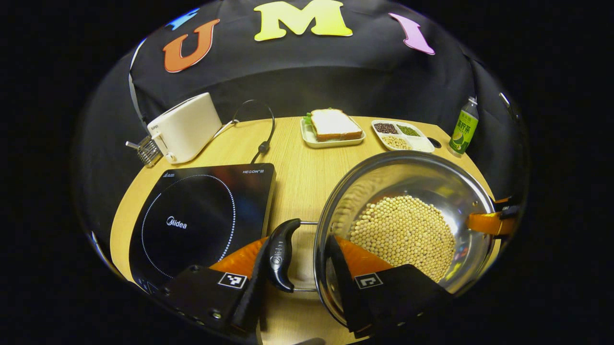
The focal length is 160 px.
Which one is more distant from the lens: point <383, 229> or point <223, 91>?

point <223, 91>

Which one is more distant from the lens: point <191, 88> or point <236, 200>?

point <191, 88>

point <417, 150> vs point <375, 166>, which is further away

point <417, 150>

